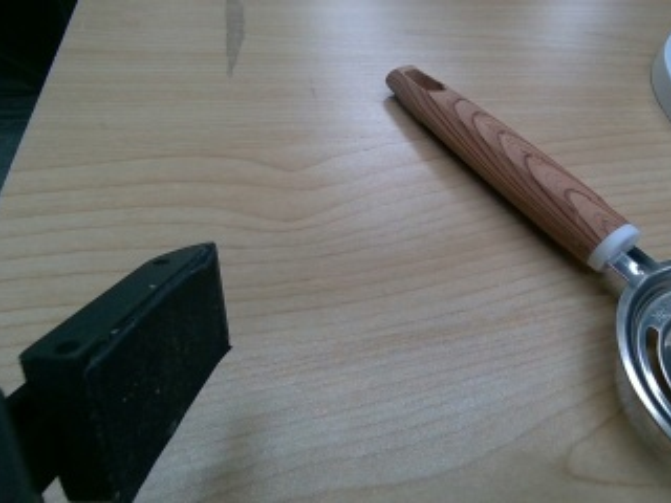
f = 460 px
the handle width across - 19 millimetres
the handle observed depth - 145 millimetres
